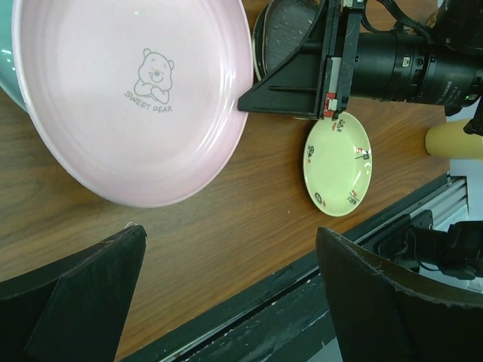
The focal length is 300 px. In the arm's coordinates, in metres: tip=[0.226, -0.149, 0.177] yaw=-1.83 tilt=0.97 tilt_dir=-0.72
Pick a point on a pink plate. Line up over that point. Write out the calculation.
Pink plate: pixel (133, 84)
Spot straight below the gripper: (144, 206)
Error right in the picture ≈ -0.024 m
Error up in the picture ≈ 0.098 m
Picture right, in the arm's axes = (cos(yaw), sin(yaw)) = (cos(-1.83), sin(-1.83)) = (-0.256, -0.967)
Picture up, in the arm's axes = (-sin(yaw), cos(yaw)) = (0.967, -0.256)
Move = error right × picture right + error up × picture up = -0.024 × (-0.256, -0.967) + 0.098 × (0.967, -0.256) = (0.101, -0.002) m
Target = tip + move = (0.226, -0.149) + (0.101, -0.002) = (0.327, -0.151) m
Distance to move = √(0.101² + (-0.002)²) = 0.101 m
Lined up before the move (within 0.02 m)? 0.101 ≥ 0.02, so no
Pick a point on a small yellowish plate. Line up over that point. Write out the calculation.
Small yellowish plate: pixel (337, 154)
Spot straight below the gripper: (144, 206)
Error right in the picture ≈ 0.283 m
Error up in the picture ≈ 0.065 m
Picture right, in the arm's axes = (cos(yaw), sin(yaw)) = (cos(-1.83), sin(-1.83)) = (-0.256, -0.967)
Picture up, in the arm's axes = (-sin(yaw), cos(yaw)) = (0.967, -0.256)
Move = error right × picture right + error up × picture up = 0.283 × (-0.256, -0.967) + 0.065 × (0.967, -0.256) = (-0.010, -0.290) m
Target = tip + move = (0.226, -0.149) + (-0.010, -0.290) = (0.216, -0.439) m
Distance to move = √((-0.010)² + (-0.290)²) = 0.290 m
Lined up before the move (within 0.02 m)? 0.290 ≥ 0.02, so no
